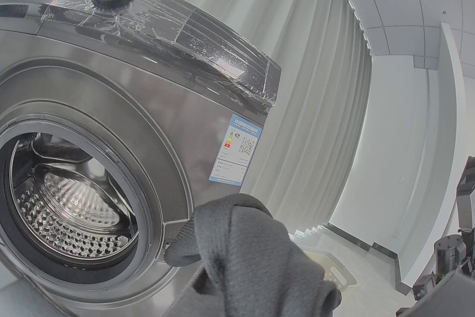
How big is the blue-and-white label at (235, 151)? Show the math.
Actual span ≈ 11.0 cm
Edges: (224, 183), (247, 120)
Span in pixels = √((247 − 224)² + (183 − 120)²) = 67 px
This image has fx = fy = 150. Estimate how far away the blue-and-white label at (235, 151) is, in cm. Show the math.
Distance from the camera = focal length × actual span / span in pixels = 150 × 11.0 / 67 = 24.6 cm
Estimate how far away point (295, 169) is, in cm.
109.9
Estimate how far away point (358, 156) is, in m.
1.88
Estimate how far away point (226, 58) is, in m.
0.20
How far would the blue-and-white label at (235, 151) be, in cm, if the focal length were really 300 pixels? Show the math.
Distance from the camera = focal length × actual span / span in pixels = 300 × 11.0 / 67 = 49.3 cm
